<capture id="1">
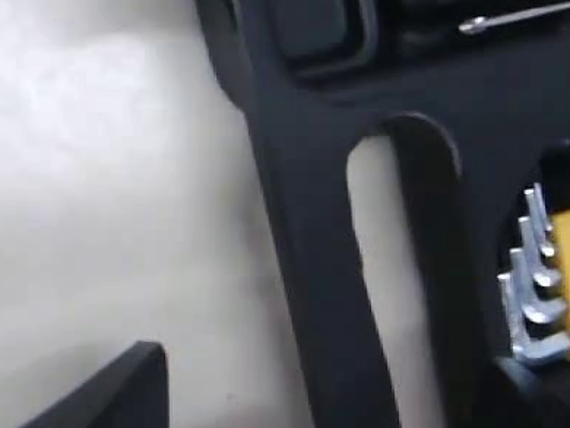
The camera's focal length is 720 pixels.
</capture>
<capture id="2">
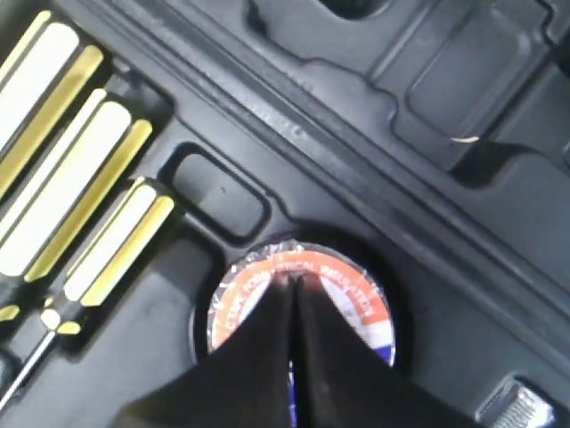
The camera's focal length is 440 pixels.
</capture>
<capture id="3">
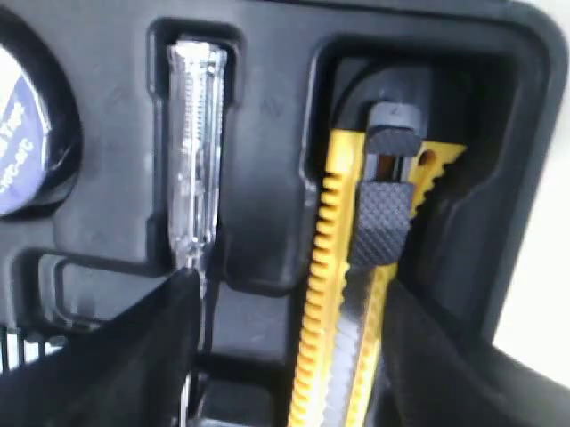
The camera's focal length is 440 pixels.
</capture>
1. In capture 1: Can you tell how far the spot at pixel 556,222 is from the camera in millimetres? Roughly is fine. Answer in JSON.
{"answer_mm": 158}
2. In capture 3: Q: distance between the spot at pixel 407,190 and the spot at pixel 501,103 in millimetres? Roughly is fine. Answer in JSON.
{"answer_mm": 28}
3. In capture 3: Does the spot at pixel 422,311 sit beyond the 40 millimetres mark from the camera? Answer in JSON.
{"answer": true}
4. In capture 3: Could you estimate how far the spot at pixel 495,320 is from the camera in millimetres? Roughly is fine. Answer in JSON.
{"answer_mm": 109}
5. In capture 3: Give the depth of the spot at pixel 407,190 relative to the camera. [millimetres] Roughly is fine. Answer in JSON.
{"answer_mm": 108}
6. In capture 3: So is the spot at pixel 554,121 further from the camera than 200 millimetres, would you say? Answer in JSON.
{"answer": false}
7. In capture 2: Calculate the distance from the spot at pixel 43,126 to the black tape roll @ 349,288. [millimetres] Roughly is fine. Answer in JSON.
{"answer_mm": 103}
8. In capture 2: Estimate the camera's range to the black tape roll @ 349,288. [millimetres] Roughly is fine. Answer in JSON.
{"answer_mm": 115}
